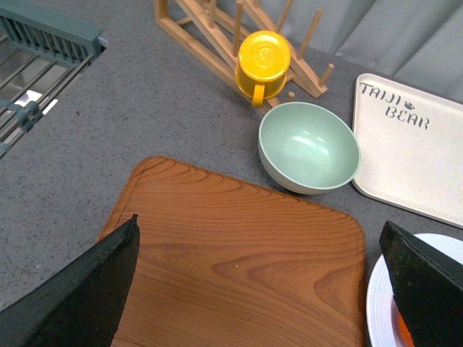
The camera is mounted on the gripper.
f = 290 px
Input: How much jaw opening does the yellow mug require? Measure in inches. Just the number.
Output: 2.5
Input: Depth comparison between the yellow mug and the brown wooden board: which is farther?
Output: yellow mug
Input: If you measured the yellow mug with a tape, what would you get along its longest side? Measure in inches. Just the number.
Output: 3.7
